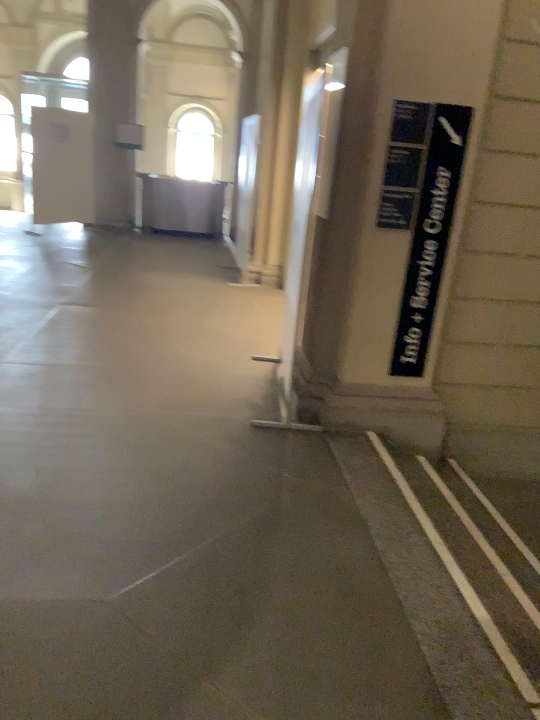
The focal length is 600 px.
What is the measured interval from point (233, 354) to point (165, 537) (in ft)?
7.95

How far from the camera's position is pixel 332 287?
358 centimetres

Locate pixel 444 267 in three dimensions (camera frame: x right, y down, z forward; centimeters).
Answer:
(99, -52, 345)

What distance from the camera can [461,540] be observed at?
287 cm

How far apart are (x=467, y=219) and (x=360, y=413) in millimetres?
1285

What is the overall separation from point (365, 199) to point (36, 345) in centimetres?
270

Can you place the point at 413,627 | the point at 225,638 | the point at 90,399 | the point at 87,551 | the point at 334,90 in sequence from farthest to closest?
the point at 90,399
the point at 334,90
the point at 87,551
the point at 413,627
the point at 225,638

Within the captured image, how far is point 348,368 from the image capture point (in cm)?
359

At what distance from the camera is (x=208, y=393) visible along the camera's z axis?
12.8 feet

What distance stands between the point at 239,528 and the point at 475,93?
2.48 metres

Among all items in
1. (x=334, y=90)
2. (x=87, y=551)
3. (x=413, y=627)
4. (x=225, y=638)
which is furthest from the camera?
(x=334, y=90)

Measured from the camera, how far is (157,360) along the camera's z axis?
4.41 m

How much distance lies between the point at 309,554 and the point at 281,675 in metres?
0.62

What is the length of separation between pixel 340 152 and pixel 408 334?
3.61 ft

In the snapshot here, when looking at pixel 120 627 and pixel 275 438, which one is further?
pixel 275 438

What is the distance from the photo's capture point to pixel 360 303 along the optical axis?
3.45 metres

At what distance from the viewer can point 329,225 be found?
138 inches

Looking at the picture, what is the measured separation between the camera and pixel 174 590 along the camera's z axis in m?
2.13

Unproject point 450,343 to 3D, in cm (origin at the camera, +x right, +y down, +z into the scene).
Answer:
(111, -9, 373)

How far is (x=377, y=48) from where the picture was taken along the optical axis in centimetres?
305

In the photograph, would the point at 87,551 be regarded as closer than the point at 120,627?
No

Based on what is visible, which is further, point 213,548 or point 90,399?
point 90,399

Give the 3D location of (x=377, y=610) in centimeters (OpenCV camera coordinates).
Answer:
(37, 89, 213)
